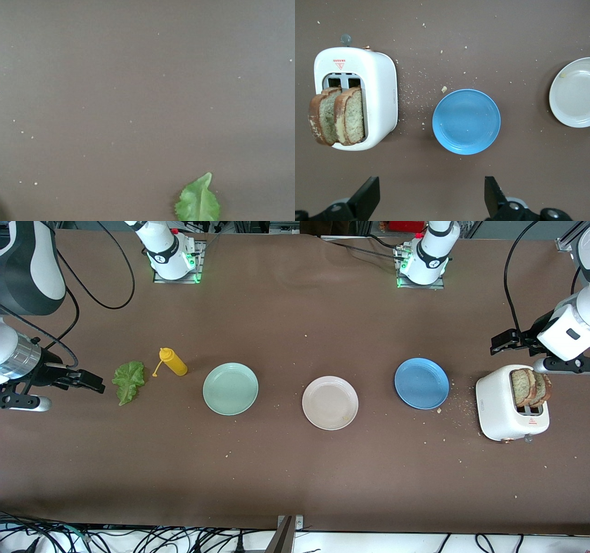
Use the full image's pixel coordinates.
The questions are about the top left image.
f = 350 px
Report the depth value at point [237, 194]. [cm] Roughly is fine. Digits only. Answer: 49
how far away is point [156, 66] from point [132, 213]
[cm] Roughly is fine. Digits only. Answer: 21
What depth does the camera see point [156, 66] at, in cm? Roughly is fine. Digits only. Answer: 48
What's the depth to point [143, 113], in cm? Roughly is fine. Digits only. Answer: 48
